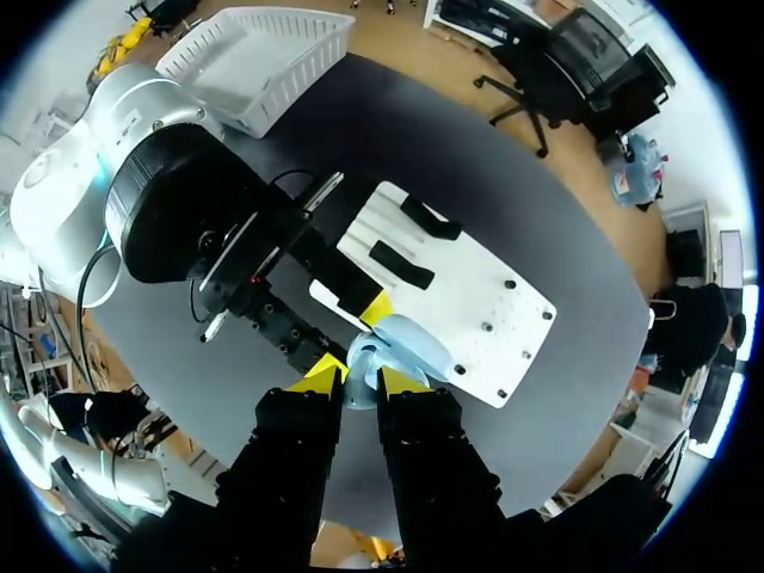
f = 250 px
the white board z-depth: 280 millimetres.
